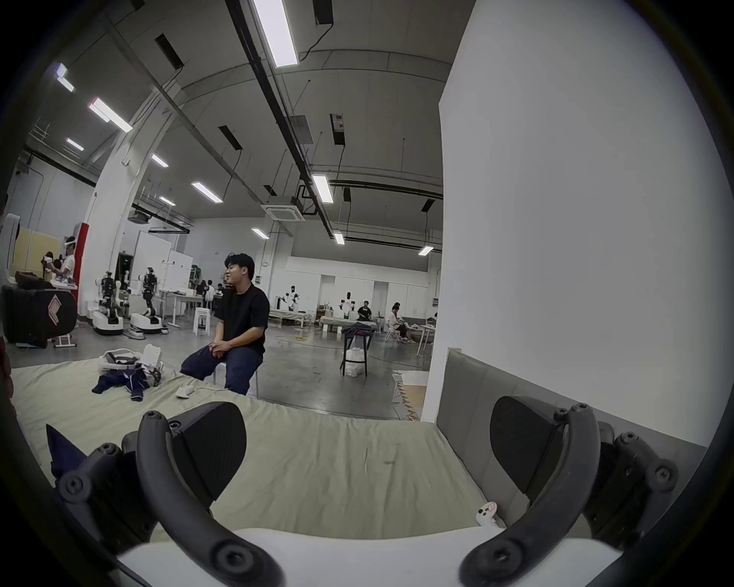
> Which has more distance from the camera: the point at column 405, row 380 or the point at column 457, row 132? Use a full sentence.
Between the point at column 457, row 132 and the point at column 405, row 380, the object deeper in the scene is the point at column 405, row 380.
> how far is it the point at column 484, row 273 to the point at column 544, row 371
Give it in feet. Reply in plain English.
Straight-line distance, the point at column 484, row 273 to the point at column 544, row 371: 1.7 ft.
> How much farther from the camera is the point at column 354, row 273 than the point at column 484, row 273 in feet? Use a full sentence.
Behind the point at column 484, row 273, at a greater camera distance, sits the point at column 354, row 273, by 25.8 ft.
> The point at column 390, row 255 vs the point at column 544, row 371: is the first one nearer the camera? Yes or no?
no
